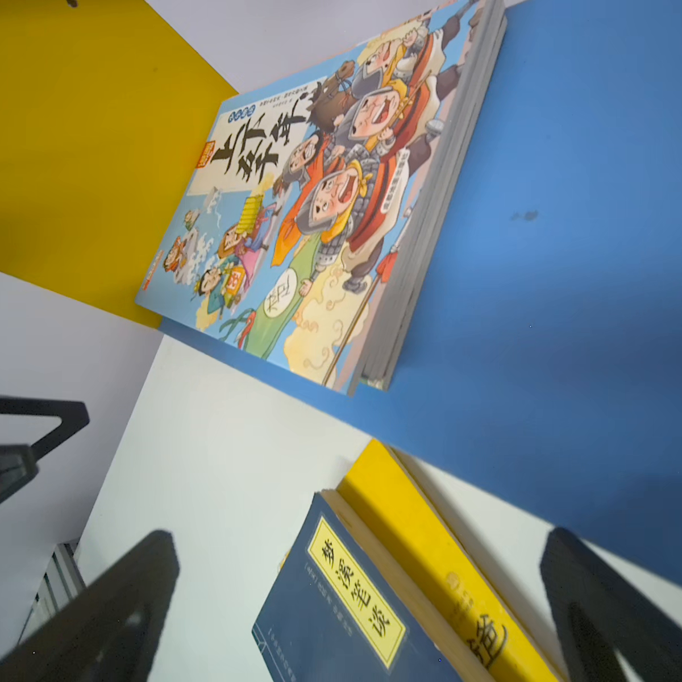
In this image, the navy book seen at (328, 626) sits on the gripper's left.
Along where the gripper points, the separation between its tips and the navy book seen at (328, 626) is 10 cm.
